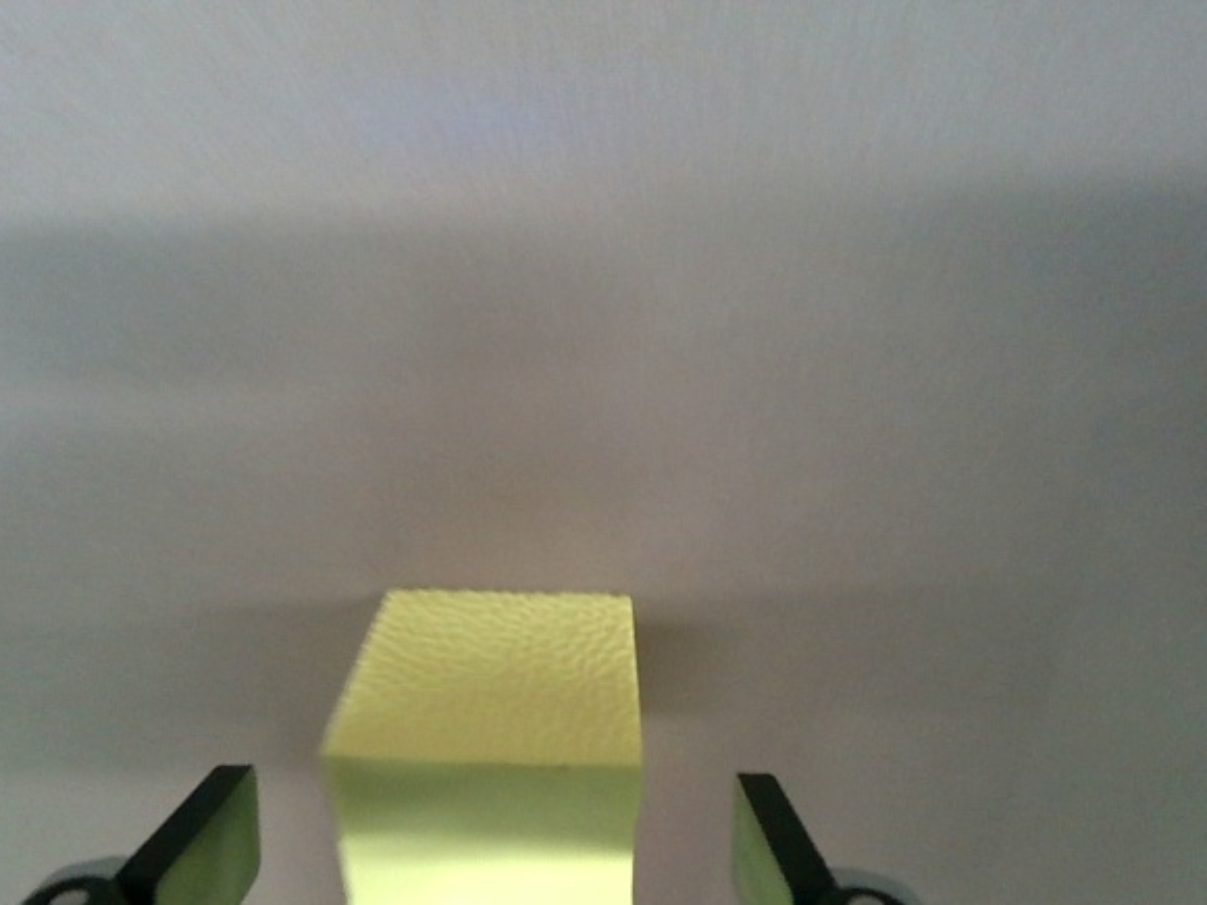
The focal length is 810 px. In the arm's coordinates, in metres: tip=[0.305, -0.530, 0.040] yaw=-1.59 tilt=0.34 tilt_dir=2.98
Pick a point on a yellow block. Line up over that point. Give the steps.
Yellow block: pixel (483, 799)
Going straight down, the gripper lands at: (496, 813)
Offset right in the image ≈ 0.001 m
Offset up in the image ≈ 0.019 m
Image right, in the arm's axes = (cos(yaw), sin(yaw)) = (cos(-1.59), sin(-1.59)) = (-0.019, -1.000)
Image up, in the arm's axes = (-sin(yaw), cos(yaw)) = (1.000, -0.019)
Move = offset right × image right + offset up × image up = 0.001 × (-0.019, -1.000) + 0.019 × (1.000, -0.019) = (0.019, -0.001) m
Target = tip + move = (0.305, -0.530) + (0.019, -0.001) = (0.324, -0.531) m
Length of the move = √(0.019² + (-0.001)²) = 0.019 m
Lined up to begin with (within 0.02 m)? 0.019 < 0.02, so yes
